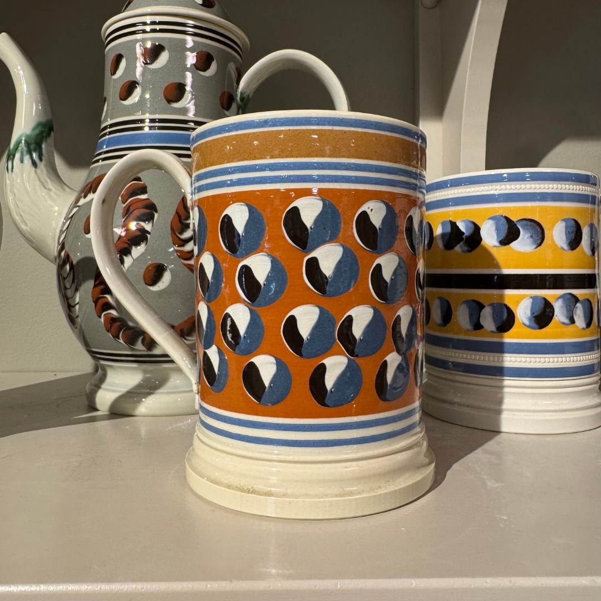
The span of the white ceramic handle at (110, 255) from edge to edge is 1.8 inches.
The pot pedestal foot at (308, 478) has a depth from the camera of 12.9 inches.
The length of the pot pedestal foot at (308, 478) is about 3.6 inches.
